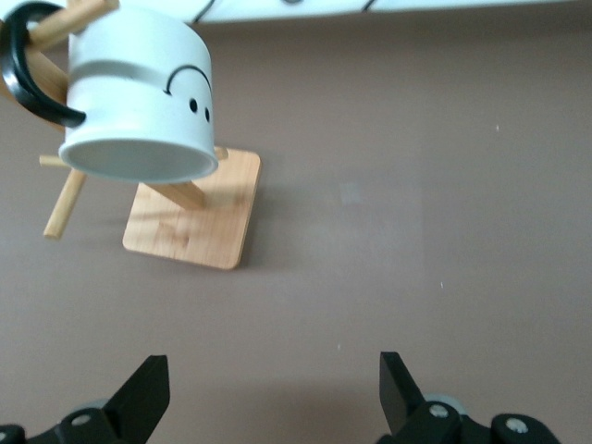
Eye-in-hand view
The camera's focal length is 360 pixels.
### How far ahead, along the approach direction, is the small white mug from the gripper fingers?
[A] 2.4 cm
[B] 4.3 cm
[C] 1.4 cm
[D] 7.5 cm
[B] 4.3 cm

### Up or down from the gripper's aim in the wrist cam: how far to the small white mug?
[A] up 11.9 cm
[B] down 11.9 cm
[A] up 11.9 cm

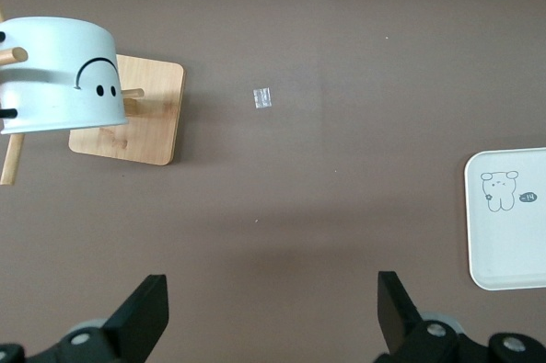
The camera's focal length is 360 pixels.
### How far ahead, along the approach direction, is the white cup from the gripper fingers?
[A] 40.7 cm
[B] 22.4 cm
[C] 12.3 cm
[C] 12.3 cm

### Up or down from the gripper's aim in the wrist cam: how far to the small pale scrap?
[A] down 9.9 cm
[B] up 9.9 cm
[B] up 9.9 cm

